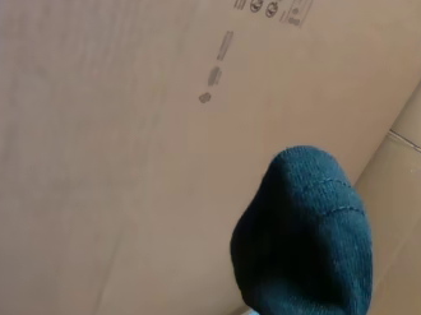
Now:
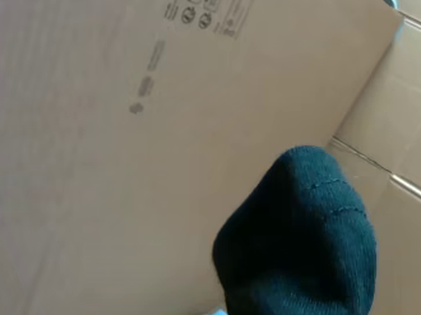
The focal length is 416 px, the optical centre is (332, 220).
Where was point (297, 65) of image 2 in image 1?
[358, 55]
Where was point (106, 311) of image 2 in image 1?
[169, 295]
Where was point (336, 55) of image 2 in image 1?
[396, 45]
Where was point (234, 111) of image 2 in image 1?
[295, 102]
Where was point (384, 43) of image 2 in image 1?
out of view
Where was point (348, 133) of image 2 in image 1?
[405, 125]
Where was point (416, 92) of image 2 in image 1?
out of view
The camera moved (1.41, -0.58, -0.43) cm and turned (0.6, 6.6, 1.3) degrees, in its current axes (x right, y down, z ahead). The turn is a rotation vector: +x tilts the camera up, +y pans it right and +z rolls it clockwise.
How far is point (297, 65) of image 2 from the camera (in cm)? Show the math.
Same point in image 1: (358, 55)
Lens distortion: small
Without the rotation = (358, 55) rotated by (-0.6, -6.6, -1.3) degrees = (306, 60)
Shift in x = 306 − 297 = 9 px, too small to triangulate
Depth by eye ≈ 62.7 cm
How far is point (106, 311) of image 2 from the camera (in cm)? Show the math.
Same point in image 1: (169, 295)
Lens distortion: small
Without the rotation = (169, 295) rotated by (-0.6, -6.6, -1.3) degrees = (112, 308)
Shift in x = 112 − 106 = 6 px, too small to triangulate
Depth by eye ≈ 61.0 cm
